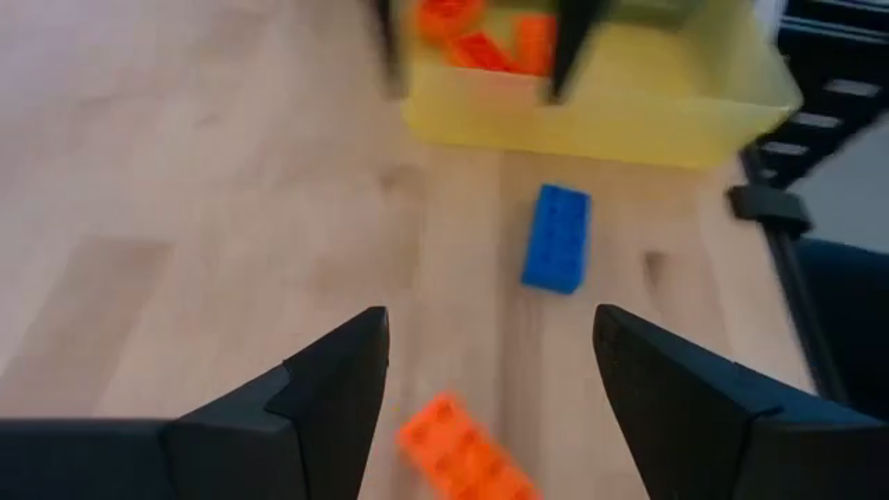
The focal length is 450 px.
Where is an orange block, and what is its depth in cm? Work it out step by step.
Position in the image: (474, 50)
Opposite edges: (447, 46), (504, 53)
Apparent size = sqrt((504 - 447)**2 + (53 - 46)**2) = 57 px
Actual size ~ 4.2 cm
Depth = focal length * actual size / apparent size = 450 * 4.2 / 57 = 33.2 cm
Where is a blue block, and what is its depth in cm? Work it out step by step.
Position in the image: (553, 271)
Opposite edges: (531, 234), (587, 245)
Apparent size = sqrt((587 - 531)**2 + (245 - 234)**2) = 57 px
Actual size ~ 3.2 cm
Depth = focal length * actual size / apparent size = 450 * 3.2 / 57 = 25.3 cm
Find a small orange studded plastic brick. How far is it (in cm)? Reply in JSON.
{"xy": [470, 471], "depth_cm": 19.2}
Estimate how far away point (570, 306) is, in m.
0.257
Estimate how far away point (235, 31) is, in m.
0.333
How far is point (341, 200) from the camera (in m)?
0.273
